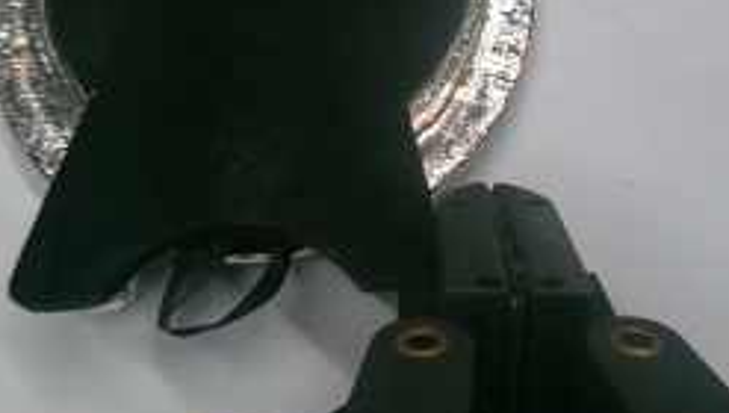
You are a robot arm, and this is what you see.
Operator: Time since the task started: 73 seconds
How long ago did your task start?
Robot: 73 seconds ago
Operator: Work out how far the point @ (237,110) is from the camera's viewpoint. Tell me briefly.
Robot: I'd say 109 millimetres.
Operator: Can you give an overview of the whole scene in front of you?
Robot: Your closed black gripper reaches in from the lower right over a plain, pale surface. Beside it is a dark panel that flares towards its bottom edge, which has an arched cut-out with a thin ribbon loop showing in it. Behind the panel, a round shape with a shiny, silvery border runs off the top of the view.
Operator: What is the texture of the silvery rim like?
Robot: Rough and sparkly
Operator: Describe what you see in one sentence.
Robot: A round item with a silvery rim lies on a pale surface, partly covered by a black panel with a curved cut-out and a dark ribbon loop, with black gripper jaws at the lower right.
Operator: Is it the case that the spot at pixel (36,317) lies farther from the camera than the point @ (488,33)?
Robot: no
